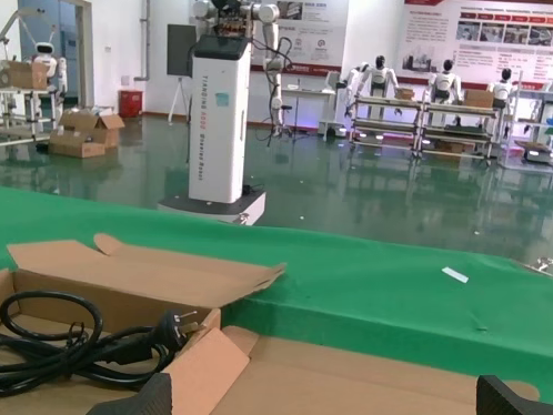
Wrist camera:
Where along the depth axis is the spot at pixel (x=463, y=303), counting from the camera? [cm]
57.0

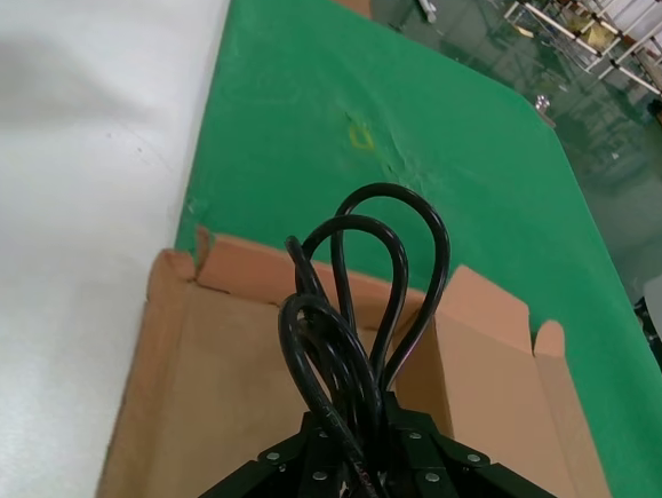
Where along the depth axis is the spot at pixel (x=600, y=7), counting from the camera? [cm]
373.8

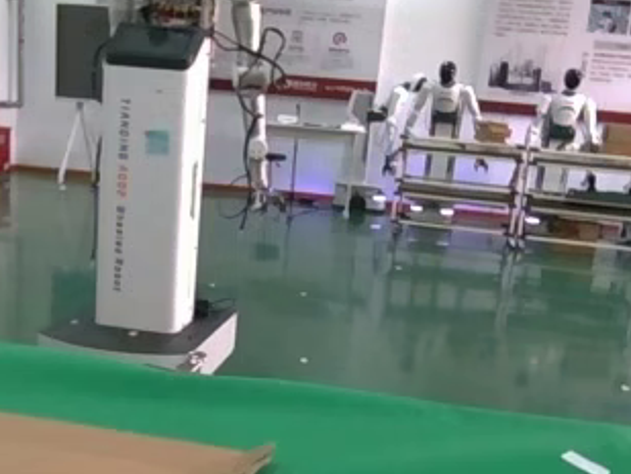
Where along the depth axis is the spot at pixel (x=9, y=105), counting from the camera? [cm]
708.2

